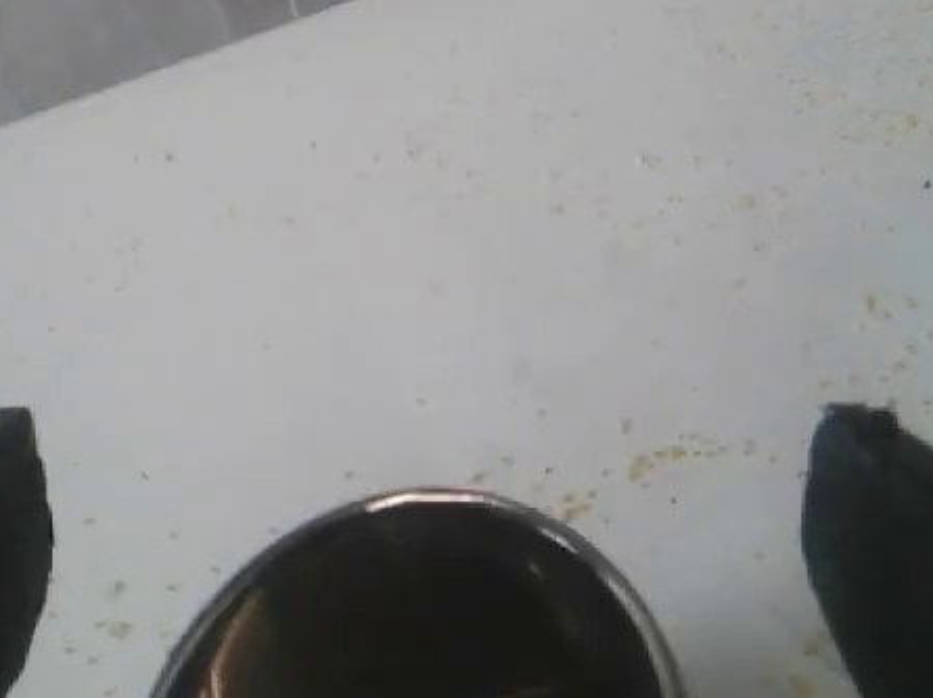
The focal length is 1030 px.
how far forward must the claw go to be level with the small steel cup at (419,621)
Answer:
26 mm ahead.
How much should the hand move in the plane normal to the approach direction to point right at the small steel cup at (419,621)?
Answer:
Go 1 mm to the left and 45 mm down.
